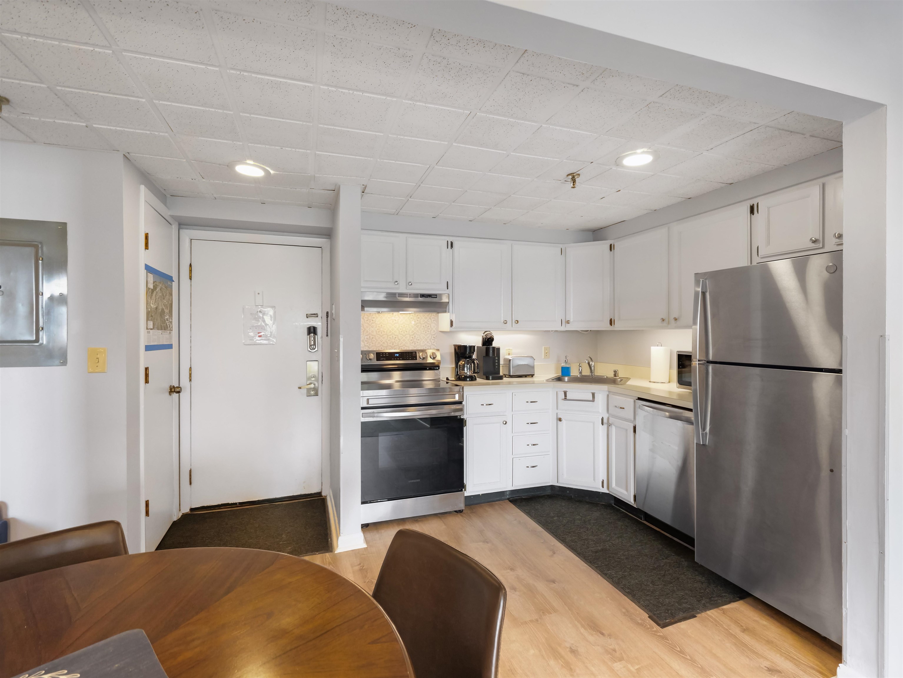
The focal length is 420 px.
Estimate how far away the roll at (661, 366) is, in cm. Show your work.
Endpoints: (660, 345), (659, 382)
Physical size ≈ 29.1 cm
Size in pixels = √((660 − 659)² + (382 − 345)²) = 37 px
Distance from the camera = focal length × physical size ÷ size in pixels = 420 × 29.1 ÷ 37 = 330.3 cm
